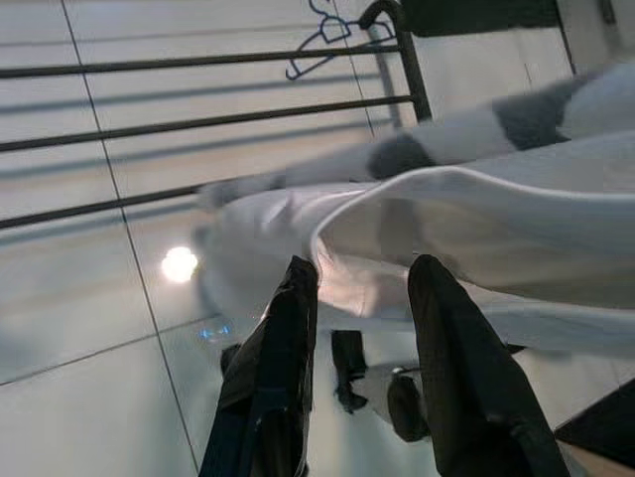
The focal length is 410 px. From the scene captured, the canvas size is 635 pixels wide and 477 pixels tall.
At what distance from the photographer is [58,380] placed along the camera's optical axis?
672mm

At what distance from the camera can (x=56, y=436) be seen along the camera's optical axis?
66.0 centimetres

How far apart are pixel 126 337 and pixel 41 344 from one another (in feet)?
0.42

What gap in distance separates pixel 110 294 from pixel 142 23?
0.52m

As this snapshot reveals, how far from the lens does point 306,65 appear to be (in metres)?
0.88

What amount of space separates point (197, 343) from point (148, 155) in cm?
36.7

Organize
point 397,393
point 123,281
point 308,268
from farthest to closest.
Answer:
point 123,281, point 397,393, point 308,268

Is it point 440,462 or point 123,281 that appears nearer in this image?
point 440,462

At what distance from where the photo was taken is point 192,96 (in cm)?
78.2

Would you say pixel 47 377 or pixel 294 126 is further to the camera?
pixel 294 126

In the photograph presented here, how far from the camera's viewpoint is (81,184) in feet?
2.29

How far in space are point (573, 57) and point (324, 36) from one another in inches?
34.48

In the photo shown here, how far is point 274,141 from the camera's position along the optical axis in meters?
0.85

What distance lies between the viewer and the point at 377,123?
0.95 m

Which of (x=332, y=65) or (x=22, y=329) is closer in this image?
(x=22, y=329)

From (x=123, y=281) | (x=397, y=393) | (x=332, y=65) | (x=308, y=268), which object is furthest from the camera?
(x=332, y=65)

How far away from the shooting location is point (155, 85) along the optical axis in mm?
759

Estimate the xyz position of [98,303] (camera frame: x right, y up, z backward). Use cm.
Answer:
(-39.3, -11.7, -70.4)

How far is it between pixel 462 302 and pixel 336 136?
856 millimetres

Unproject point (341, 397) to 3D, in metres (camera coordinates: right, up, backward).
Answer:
(0.043, -0.325, -0.811)

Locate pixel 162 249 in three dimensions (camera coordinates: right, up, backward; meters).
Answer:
(-0.299, -0.024, -0.752)

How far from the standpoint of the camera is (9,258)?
654 millimetres

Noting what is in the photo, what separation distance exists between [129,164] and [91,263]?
0.19 metres
